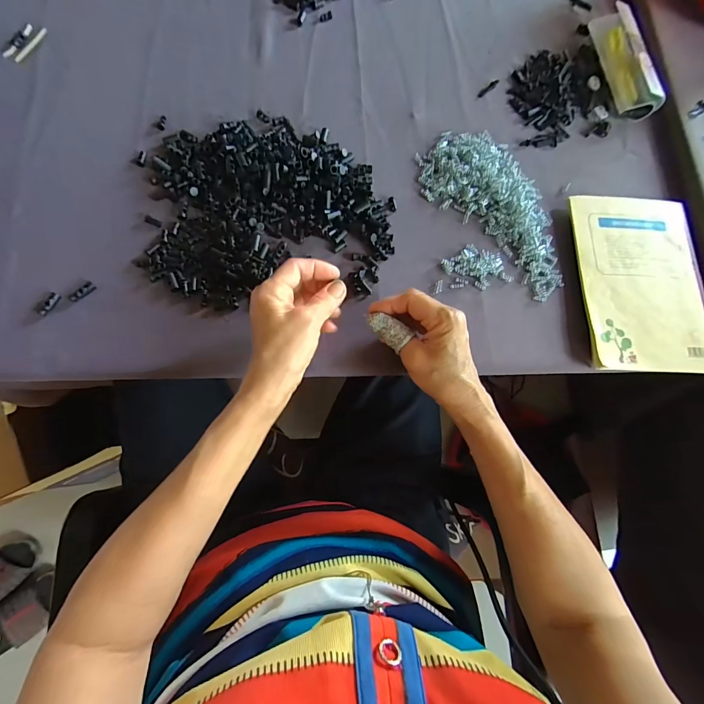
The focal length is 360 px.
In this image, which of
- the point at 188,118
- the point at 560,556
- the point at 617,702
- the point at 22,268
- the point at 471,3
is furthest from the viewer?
the point at 471,3

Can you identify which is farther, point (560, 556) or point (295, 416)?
point (295, 416)

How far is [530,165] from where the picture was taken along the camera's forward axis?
45.7 cm

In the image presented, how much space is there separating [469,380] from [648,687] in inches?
9.29

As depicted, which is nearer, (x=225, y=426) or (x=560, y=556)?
(x=225, y=426)

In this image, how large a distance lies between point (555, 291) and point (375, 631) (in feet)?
1.210

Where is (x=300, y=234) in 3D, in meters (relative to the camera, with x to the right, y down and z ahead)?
(-0.056, -0.125, 0.387)

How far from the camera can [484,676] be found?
0.206 metres

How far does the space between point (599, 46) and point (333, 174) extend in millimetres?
450

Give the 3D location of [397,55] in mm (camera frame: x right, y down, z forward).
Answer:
(60, -391, 488)

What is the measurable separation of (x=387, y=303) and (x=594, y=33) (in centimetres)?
54.9

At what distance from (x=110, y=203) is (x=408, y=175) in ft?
1.103

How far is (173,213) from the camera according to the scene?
1.270ft

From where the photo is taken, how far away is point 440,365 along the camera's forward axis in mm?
293

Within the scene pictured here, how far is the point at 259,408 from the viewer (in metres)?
0.259

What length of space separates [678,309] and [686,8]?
1.634ft

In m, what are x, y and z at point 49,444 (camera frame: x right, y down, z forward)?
(-0.526, 0.161, 0.601)

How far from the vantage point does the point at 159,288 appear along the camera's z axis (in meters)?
0.359

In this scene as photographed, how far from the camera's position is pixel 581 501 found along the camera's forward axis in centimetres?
72.2

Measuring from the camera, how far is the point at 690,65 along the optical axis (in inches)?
20.23

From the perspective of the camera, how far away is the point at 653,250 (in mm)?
411

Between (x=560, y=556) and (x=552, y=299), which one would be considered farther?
(x=552, y=299)

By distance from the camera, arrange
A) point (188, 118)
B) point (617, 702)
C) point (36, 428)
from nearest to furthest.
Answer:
point (617, 702)
point (188, 118)
point (36, 428)
